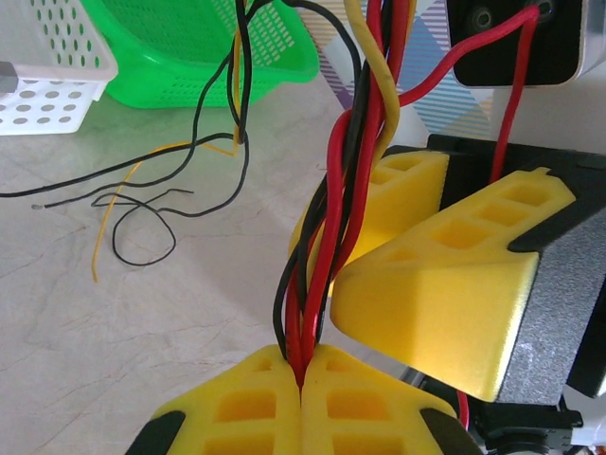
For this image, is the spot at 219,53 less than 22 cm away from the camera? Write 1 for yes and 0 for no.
0
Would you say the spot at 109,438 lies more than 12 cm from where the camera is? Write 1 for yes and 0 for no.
1
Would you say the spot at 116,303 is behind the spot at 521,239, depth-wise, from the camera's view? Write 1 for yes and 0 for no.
1
